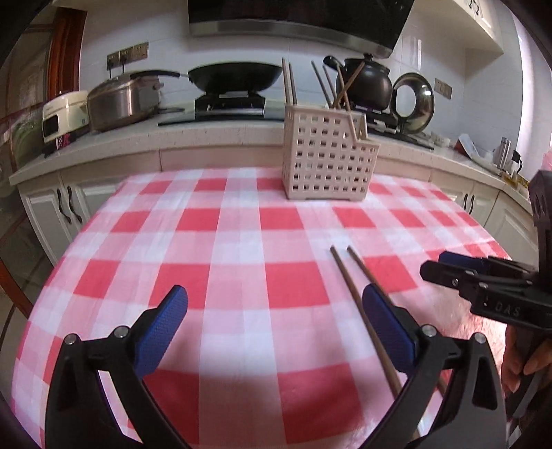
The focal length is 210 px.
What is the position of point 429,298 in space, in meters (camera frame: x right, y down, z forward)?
(0.170, 0.079, 0.181)

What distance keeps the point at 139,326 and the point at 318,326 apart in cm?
13.7

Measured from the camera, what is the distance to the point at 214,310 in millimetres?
169

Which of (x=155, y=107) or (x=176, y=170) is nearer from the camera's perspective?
(x=176, y=170)

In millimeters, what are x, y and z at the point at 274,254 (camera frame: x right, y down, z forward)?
(-1, 30, 232)

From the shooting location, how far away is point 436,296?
0.183m

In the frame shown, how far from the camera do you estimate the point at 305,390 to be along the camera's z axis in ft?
0.383

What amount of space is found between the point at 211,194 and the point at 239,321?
0.774 feet

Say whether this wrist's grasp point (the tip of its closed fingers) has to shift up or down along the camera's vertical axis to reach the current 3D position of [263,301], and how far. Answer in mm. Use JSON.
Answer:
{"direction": "down", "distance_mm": 30}

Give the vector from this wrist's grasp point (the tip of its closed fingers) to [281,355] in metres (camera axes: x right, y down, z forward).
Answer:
(0.005, 0.061, 0.009)

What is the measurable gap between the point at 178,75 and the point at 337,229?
664 mm

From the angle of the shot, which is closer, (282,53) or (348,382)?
(348,382)

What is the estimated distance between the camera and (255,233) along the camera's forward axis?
262mm

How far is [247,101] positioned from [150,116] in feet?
1.373

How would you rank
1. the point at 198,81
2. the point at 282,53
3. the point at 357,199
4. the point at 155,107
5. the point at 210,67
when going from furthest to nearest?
the point at 282,53 > the point at 155,107 > the point at 198,81 > the point at 210,67 > the point at 357,199

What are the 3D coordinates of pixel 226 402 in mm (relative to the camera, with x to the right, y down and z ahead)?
(-33, 118, 105)

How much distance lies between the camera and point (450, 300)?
17.5 centimetres

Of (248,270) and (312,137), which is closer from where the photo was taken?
(248,270)

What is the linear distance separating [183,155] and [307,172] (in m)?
0.275

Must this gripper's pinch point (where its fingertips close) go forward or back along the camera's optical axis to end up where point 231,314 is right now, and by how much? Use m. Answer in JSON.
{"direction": "forward", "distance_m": 0.037}

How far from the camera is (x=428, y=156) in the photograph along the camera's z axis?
1.452 feet

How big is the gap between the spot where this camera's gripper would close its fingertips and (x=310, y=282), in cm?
8.3

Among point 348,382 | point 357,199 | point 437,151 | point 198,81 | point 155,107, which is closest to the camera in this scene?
point 348,382

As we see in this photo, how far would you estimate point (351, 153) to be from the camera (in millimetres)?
296

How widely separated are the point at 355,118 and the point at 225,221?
0.290 meters

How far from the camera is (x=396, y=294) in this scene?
7.43 inches

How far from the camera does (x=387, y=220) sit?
0.308 meters
